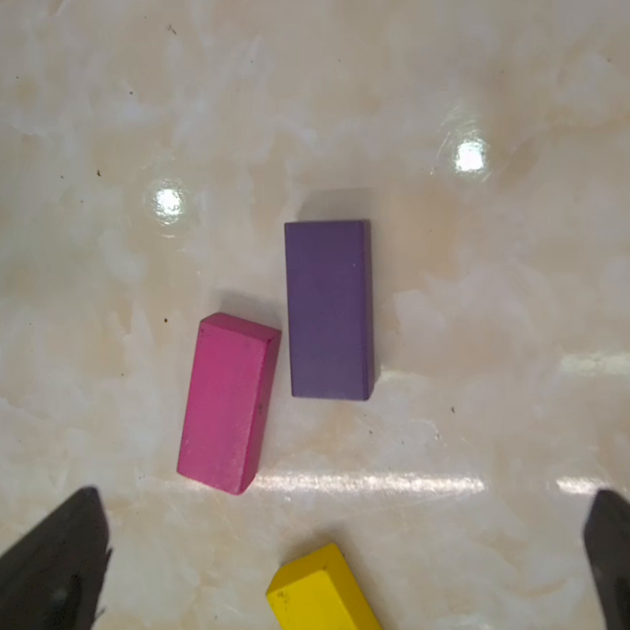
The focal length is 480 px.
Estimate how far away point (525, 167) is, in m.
0.17
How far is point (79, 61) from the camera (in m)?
0.21
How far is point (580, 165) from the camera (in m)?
0.17
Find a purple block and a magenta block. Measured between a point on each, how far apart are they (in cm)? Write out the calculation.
Purple block: at (327, 246), depth: about 17.2 cm
Magenta block: at (236, 345), depth: about 18.3 cm
Gap in the image plane: about 5.0 cm
Depth gap = 18.3 - 17.2 = 1.1 cm
Distance = sqrt(gap in the image plane^2 + depth gap^2) = sqrt(5.0^2 + 1.1^2) = 5.1 cm
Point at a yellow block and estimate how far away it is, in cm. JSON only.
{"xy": [332, 628], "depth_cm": 18.2}
